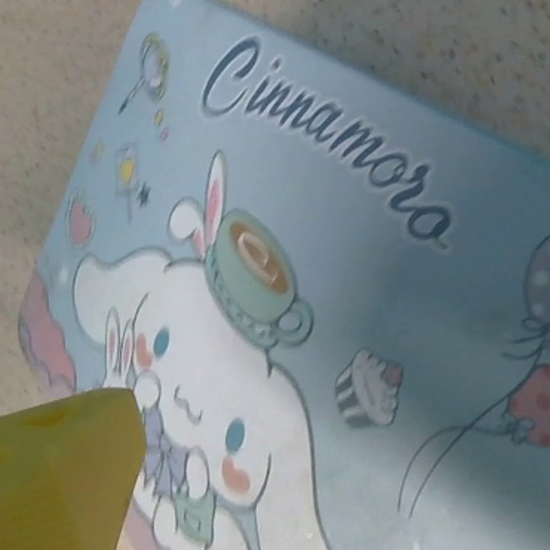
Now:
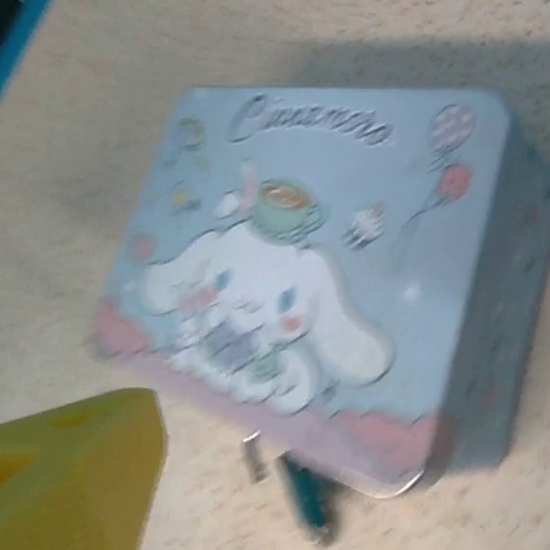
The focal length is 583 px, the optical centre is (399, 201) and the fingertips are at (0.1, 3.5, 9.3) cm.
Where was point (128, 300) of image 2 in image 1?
[60, 295]
